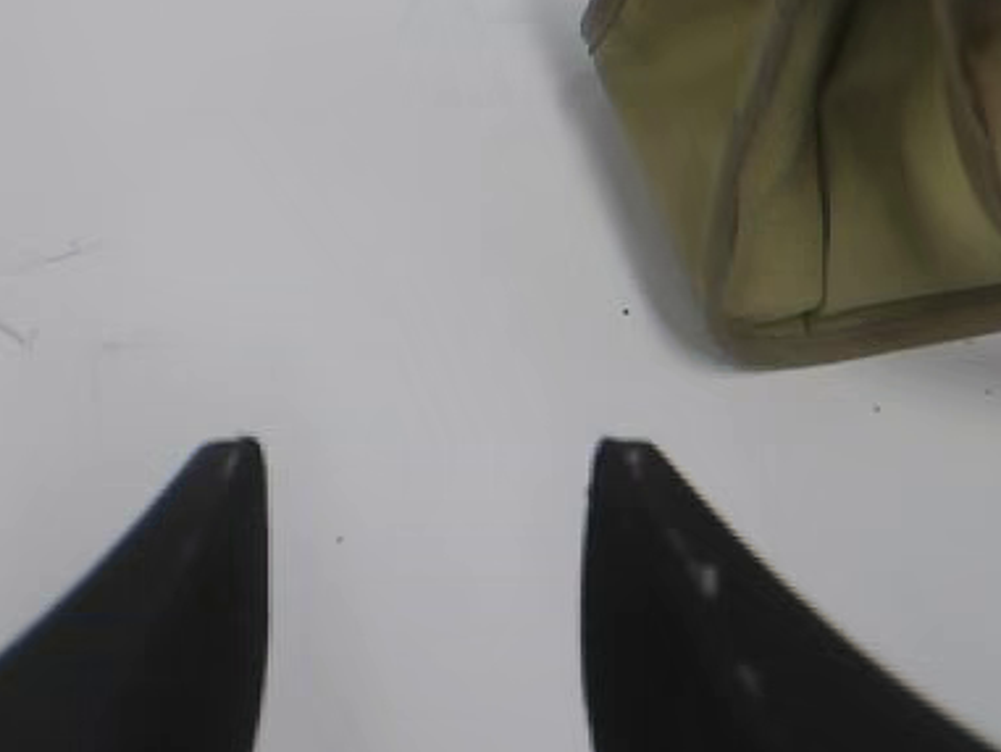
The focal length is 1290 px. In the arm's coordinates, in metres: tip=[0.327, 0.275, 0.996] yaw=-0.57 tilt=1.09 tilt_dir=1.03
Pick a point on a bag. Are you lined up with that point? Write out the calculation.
Bag: at (920, 51)
Spot straight below the gripper: below the picture
Error right in the picture ~ 0.143 m
Error up in the picture ~ 0.233 m
Picture right, in the arm's axes = (cos(yaw), sin(yaw)) = (cos(-0.57), sin(-0.57)) = (0.842, -0.540)
Picture up, in the arm's axes = (-sin(yaw), cos(yaw)) = (0.540, 0.842)
Move = error right * picture right + error up * picture up = 0.143 * (0.842, -0.540) + 0.233 * (0.540, 0.842) = (0.246, 0.119) m
New position = tip + move = (0.327, 0.275) + (0.246, 0.119) = (0.573, 0.394) m
Distance to move = sqrt(0.246**2 + 0.119**2) = 0.273 m
Lined up (within 0.02 m)? 0.273 >= 0.02, so no
